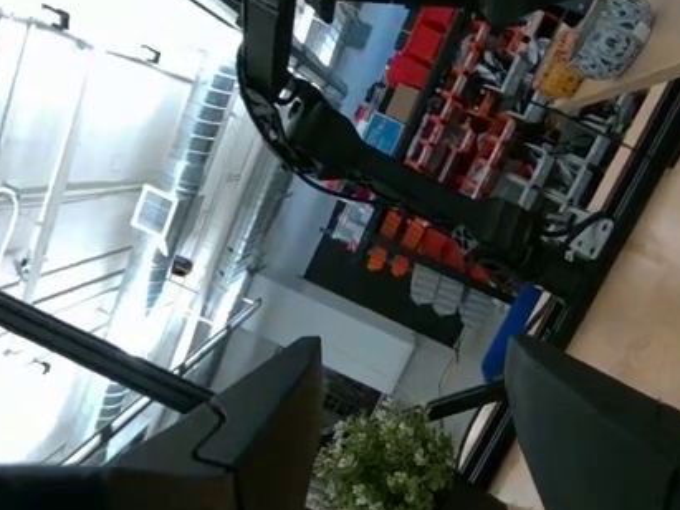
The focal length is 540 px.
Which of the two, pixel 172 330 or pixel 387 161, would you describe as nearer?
pixel 387 161

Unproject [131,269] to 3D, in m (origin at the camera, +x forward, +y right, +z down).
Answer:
(4.607, -1.769, 0.123)

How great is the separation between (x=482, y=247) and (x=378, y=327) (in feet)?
15.118

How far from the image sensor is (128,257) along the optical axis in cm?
461.9

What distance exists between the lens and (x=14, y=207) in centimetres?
333.2

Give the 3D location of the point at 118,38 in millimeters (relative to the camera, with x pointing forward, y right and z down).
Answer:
(3599, -1461, -1424)

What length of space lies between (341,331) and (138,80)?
2.818 meters

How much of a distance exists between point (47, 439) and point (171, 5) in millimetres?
3415

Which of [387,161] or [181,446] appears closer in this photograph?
[181,446]

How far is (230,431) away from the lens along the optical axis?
0.216 feet

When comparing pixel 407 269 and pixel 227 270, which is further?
pixel 227 270

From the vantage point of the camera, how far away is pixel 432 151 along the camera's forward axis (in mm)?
2318

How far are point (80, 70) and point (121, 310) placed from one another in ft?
6.713

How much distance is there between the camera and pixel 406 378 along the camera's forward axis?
5141mm

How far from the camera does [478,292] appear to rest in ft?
9.281

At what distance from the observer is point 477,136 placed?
7.439ft

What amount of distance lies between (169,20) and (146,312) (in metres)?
2.383

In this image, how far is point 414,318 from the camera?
16.553 ft

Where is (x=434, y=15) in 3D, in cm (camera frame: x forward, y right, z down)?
(219.8, 38.9, -98.2)

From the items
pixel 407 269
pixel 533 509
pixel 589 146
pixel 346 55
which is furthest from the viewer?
pixel 346 55

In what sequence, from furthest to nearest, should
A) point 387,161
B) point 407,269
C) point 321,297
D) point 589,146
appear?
point 321,297
point 407,269
point 589,146
point 387,161

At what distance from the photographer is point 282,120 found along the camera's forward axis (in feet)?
1.917

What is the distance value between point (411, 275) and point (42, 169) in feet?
8.037
